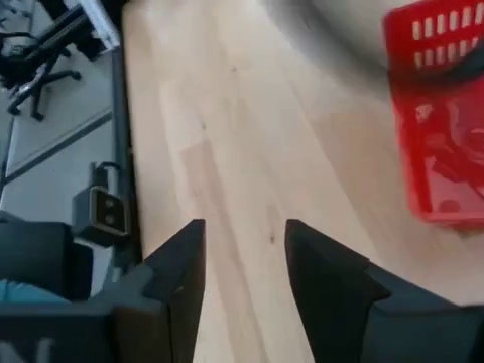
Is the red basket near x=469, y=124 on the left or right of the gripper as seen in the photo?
Right, no doubt.

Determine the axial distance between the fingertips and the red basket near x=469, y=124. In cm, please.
12.2 centimetres from the fingertips.

